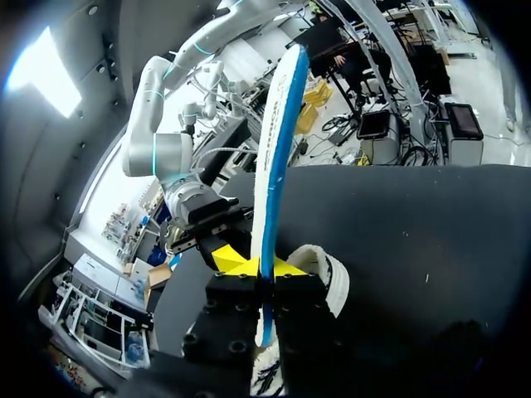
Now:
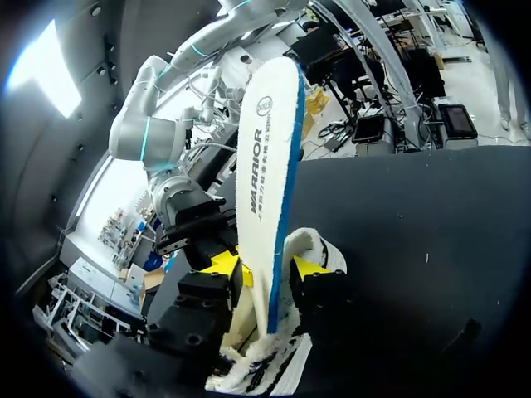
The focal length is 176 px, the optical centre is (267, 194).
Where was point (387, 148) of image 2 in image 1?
[393, 144]
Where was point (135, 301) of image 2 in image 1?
[140, 295]
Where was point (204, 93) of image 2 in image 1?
[206, 88]
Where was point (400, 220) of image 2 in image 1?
[404, 239]
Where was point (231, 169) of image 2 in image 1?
[235, 162]
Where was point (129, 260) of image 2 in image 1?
[133, 255]
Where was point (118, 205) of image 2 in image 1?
[121, 200]
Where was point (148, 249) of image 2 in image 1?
[152, 243]
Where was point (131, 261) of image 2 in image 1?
[135, 256]
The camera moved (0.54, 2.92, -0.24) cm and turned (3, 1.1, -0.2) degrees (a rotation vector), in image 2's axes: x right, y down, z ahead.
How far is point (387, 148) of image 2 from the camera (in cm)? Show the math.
Match in image 1: (393, 144)
Lens distortion: too large to triangulate
Estimated depth ≈ 77.9 cm
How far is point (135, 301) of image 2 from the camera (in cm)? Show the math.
Match in image 1: (140, 295)
Lens distortion: too large to triangulate
Estimated depth ≈ 229.1 cm
